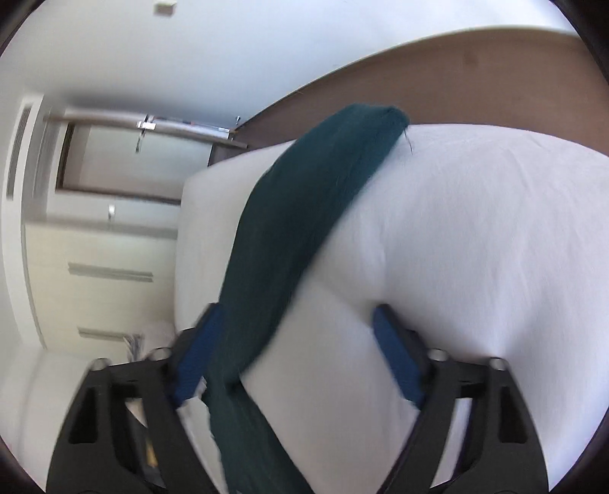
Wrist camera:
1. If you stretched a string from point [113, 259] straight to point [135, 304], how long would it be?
0.564m
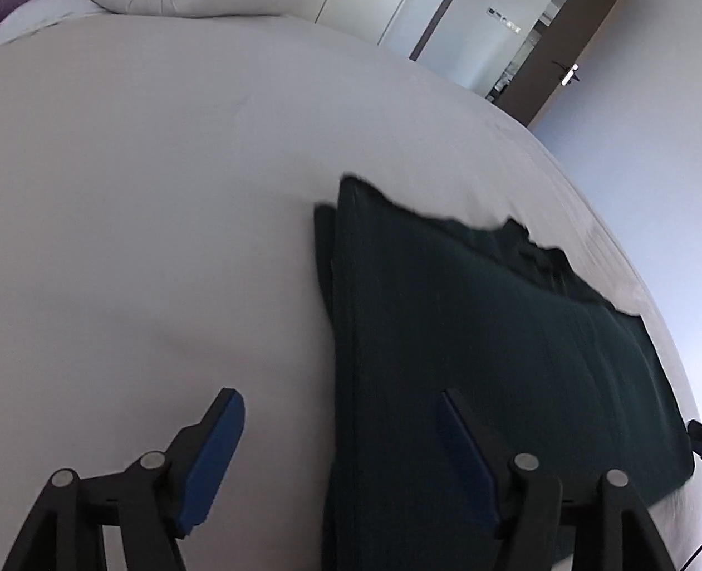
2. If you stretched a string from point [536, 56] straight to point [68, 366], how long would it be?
2.502m
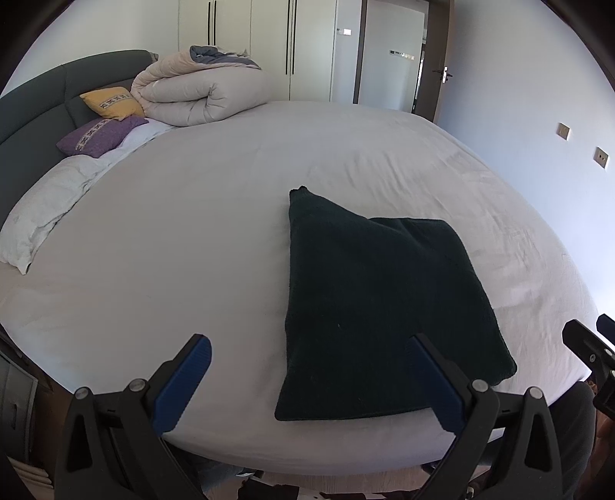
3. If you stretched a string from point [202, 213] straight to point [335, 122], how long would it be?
0.692m
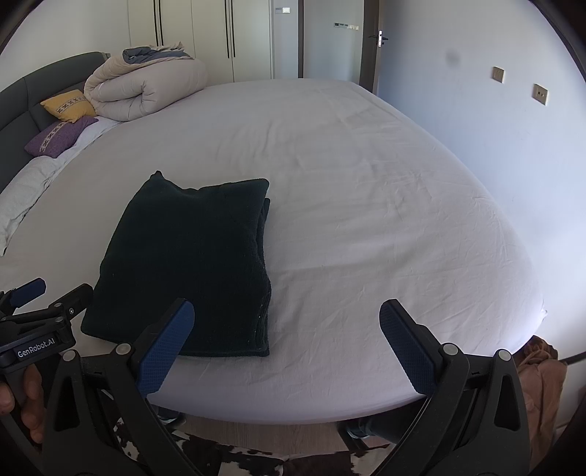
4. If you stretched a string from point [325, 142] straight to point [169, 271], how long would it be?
0.427m
